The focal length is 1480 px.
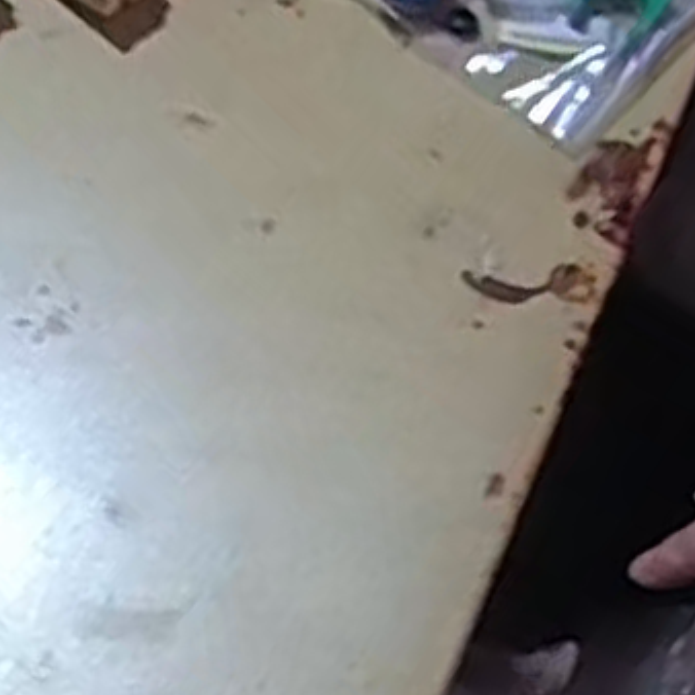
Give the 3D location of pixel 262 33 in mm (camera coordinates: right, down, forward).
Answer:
(-25, -90, 430)

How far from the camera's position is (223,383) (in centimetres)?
39.0

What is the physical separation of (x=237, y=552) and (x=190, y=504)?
0.68 inches

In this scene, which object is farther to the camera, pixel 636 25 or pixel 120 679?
pixel 636 25

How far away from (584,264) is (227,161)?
0.335 ft

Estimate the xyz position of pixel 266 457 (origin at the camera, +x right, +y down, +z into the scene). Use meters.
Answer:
(-0.021, 0.029, 0.381)

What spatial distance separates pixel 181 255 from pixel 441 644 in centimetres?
12.5

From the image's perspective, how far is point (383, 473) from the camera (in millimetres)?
381

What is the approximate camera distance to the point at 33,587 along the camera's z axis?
14.38 inches

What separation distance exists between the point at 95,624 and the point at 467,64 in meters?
0.186

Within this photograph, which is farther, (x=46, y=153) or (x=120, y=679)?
(x=46, y=153)

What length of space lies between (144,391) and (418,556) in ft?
0.273

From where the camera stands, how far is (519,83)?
415mm

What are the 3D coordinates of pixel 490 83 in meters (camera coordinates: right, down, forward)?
(0.040, -0.073, 0.417)

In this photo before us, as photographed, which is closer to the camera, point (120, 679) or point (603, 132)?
point (120, 679)

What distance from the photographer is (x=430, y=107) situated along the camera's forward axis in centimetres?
41.8

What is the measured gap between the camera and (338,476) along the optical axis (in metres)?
0.381

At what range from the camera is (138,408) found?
0.383 metres

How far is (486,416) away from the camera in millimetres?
385

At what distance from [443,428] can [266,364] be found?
50 millimetres

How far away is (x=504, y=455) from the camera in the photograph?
0.381 meters
